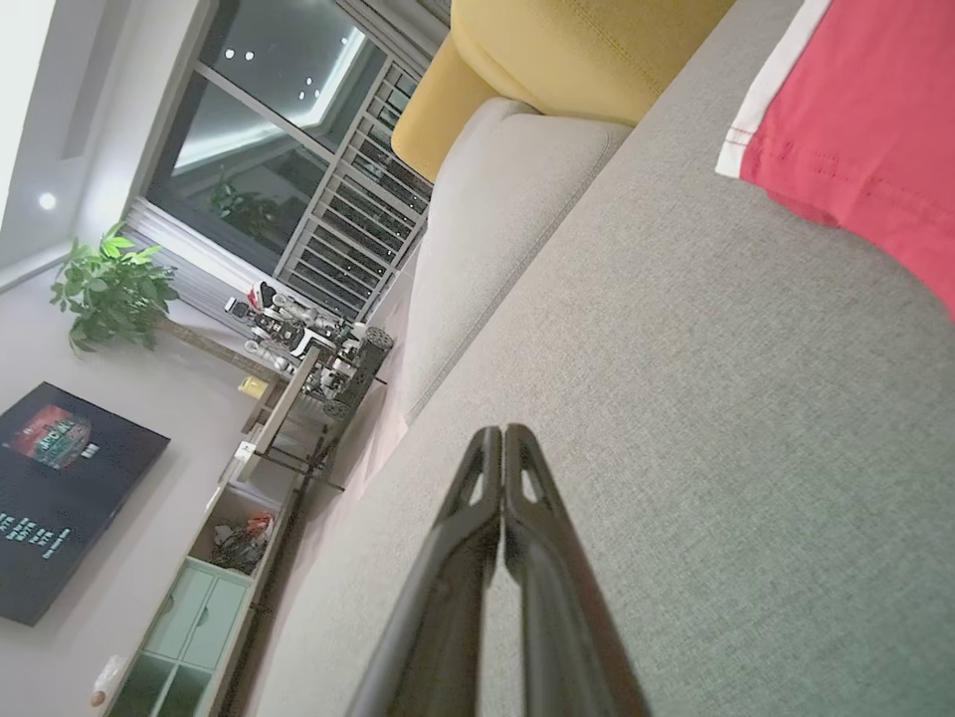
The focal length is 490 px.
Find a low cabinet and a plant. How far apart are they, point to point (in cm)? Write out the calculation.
Low cabinet: at (186, 616), depth ≈ 209.8 cm
Plant: at (112, 288), depth ≈ 311.0 cm
Gap across the image ≈ 200.9 cm
Depth gap = 311.0 - 209.8 = 101.2 cm
Distance = √(gap across the image² + depth gap²) = √(200.9² + 101.2²) = 224.9 cm
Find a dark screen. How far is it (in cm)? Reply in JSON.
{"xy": [9, 499], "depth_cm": 224.3}
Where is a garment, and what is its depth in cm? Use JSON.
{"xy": [953, 150], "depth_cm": 12.7}
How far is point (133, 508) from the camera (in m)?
2.590
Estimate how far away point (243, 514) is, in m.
2.769
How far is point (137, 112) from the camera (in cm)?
328.4
